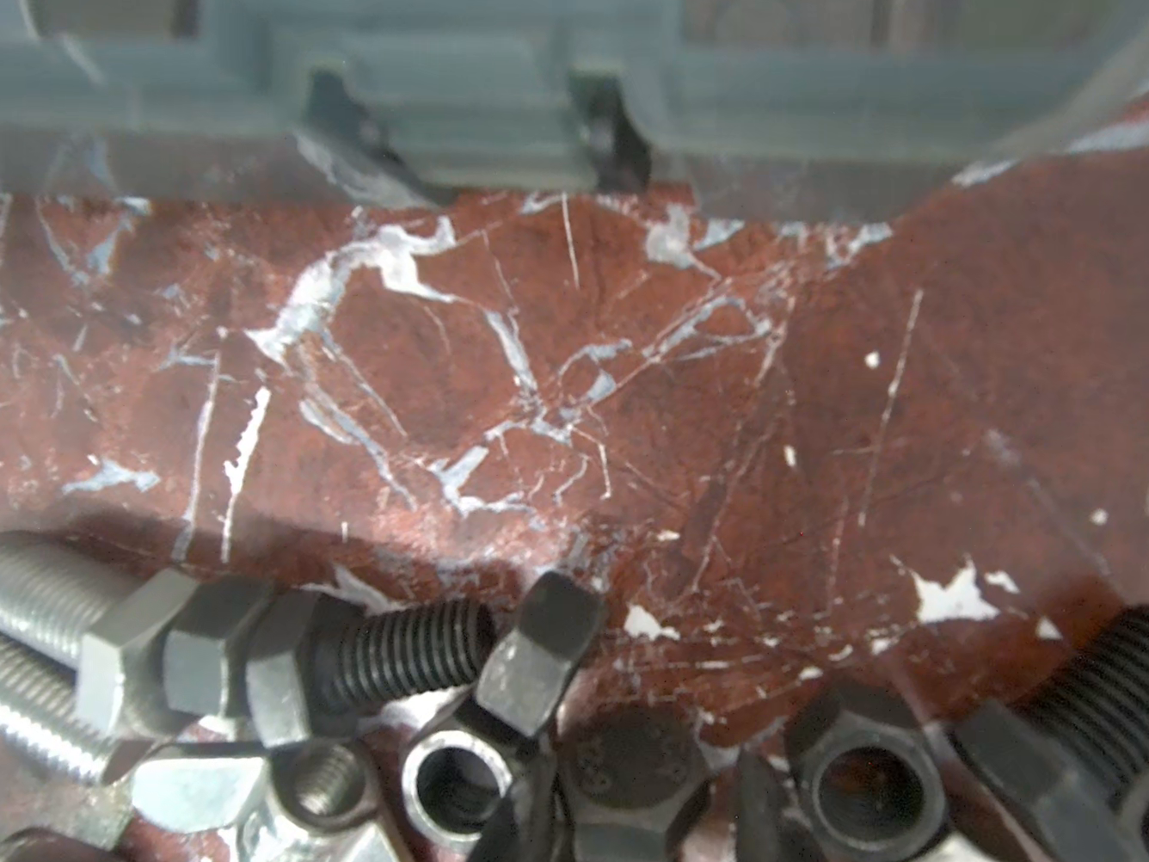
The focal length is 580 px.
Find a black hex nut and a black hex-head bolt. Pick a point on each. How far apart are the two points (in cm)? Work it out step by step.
Black hex nut: at (857, 745), depth ~ 8.5 cm
Black hex-head bolt: at (633, 763), depth ~ 9.2 cm
Offset in the image plane ~ 3.3 cm
Depth offset = 9.2 - 8.5 = 0.7 cm
Distance = sqrt(offset in the image plane**2 + depth offset**2) = sqrt(3.3**2 + 0.7**2) = 3.4 cm
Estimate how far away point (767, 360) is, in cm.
9.3
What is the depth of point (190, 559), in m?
0.11
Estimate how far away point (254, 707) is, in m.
0.09
